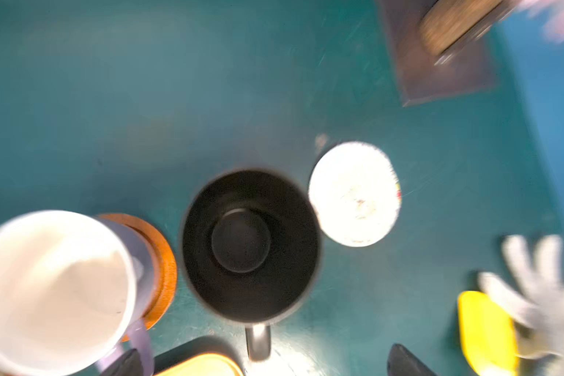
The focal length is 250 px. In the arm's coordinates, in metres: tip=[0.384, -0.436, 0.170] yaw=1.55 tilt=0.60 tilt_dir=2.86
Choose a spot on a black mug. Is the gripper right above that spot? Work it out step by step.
Black mug: at (249, 238)
Where the gripper would land: (239, 275)
Offset right in the image ≈ 0.011 m
Offset up in the image ≈ 0.032 m
Image right, in the arm's axes = (cos(yaw), sin(yaw)) = (cos(1.55), sin(1.55)) = (0.021, 1.000)
Image up, in the arm's axes = (-sin(yaw), cos(yaw)) = (-1.000, 0.021)
Move = offset right * image right + offset up * image up = 0.011 * (0.021, 1.000) + 0.032 * (-1.000, 0.021) = (-0.032, 0.012) m
Goal = tip + move = (0.384, -0.436) + (-0.032, 0.012) = (0.352, -0.424) m
Length of the move = sqrt((-0.032)^2 + 0.012^2) = 0.034 m
Lined up (within 0.02 m)? 0.034 >= 0.02, so no
